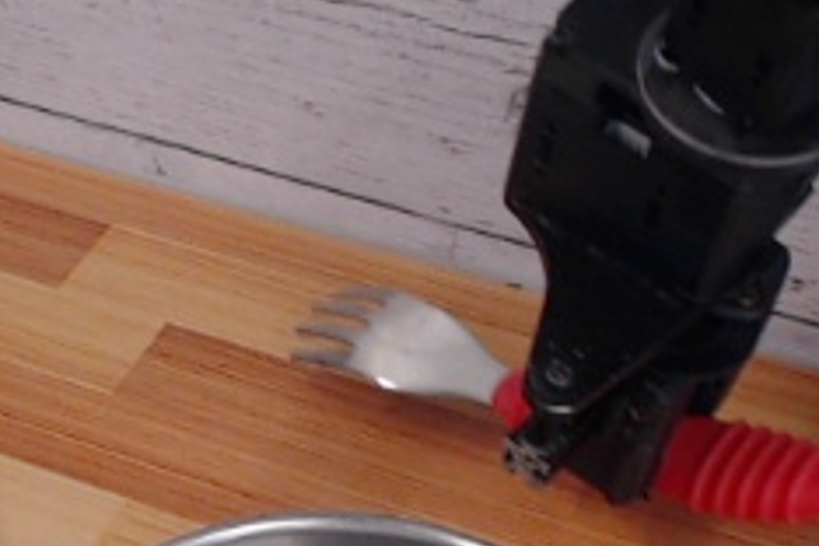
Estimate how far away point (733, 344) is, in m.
0.447
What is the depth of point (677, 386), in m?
0.417
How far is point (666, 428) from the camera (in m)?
0.432
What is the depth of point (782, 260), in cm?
43.3
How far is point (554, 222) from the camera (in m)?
0.417
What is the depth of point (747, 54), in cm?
36.1
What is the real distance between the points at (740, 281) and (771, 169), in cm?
4.3
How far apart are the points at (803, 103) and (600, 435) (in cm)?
10.1
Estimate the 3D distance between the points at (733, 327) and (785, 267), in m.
0.017
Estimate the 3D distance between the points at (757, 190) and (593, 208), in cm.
3.5
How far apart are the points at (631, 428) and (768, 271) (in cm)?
4.4
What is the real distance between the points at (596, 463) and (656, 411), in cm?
3.9
